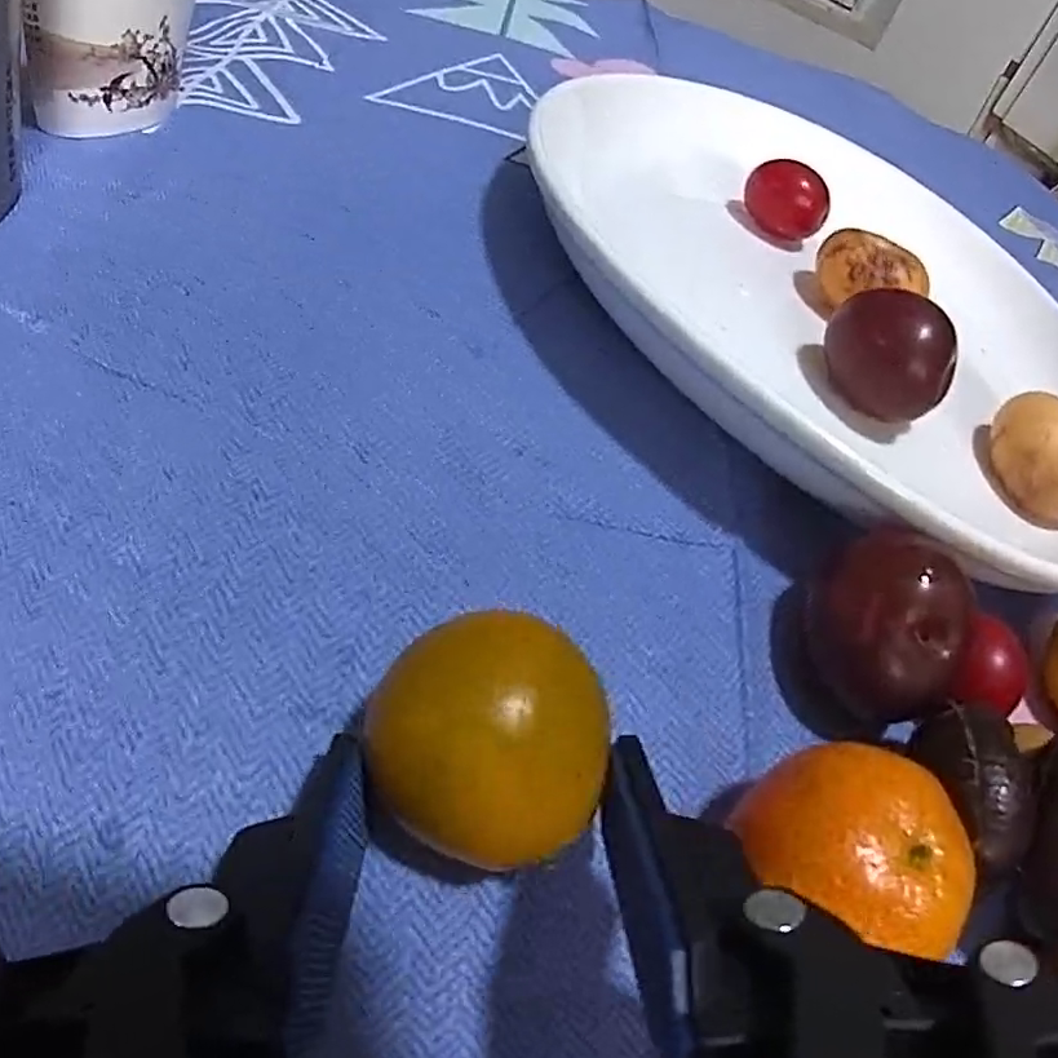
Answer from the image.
<question>Not the length, the width: how wide is the round yellow-green fruit? No need to be exact.</question>
<answer>Somewhere near 35 millimetres.</answer>
<question>From this vantage point, how far off is the round yellow-green fruit? No need to be exact.</question>
<answer>102 millimetres from the camera.</answer>
